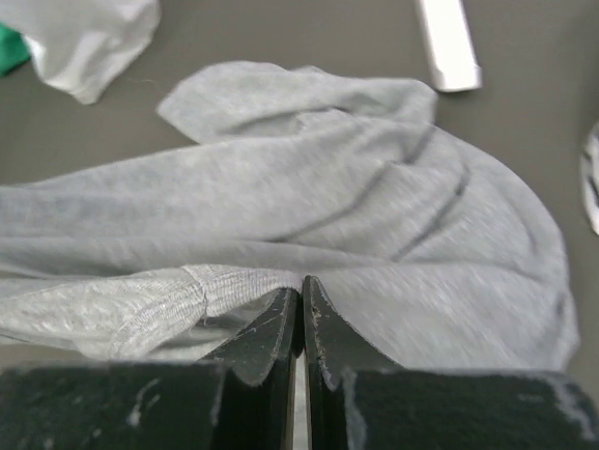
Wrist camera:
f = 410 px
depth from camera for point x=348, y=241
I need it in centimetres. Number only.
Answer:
27.3
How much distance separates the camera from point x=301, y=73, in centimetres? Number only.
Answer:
30.9
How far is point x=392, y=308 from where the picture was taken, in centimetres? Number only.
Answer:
25.7
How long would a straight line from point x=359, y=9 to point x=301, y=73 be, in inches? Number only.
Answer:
4.6
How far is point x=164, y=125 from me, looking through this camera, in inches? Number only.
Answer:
14.6
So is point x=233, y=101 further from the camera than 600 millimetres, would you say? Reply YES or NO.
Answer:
NO
